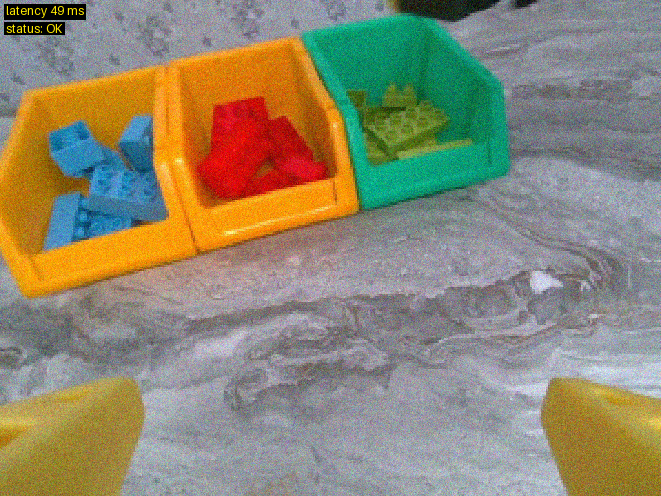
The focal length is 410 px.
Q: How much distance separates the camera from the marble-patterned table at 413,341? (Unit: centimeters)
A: 26.3 centimeters.
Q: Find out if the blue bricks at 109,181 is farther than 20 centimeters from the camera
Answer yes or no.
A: Yes.
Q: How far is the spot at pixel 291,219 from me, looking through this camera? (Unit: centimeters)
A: 29.3 centimeters.
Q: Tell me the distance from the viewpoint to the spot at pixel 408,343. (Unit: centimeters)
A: 26.2 centimeters.
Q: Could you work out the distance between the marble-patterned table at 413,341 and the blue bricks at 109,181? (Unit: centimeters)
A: 25.6 centimeters.
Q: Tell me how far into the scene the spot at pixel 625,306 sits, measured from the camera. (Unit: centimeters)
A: 26.6 centimeters.
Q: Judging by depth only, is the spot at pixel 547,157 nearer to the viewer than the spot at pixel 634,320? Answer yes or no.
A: No.
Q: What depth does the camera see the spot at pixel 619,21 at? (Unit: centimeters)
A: 49.4 centimeters.
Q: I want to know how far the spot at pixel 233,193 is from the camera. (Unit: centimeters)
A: 31.0 centimeters.
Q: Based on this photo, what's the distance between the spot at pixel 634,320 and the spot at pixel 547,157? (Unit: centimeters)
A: 16.1 centimeters.
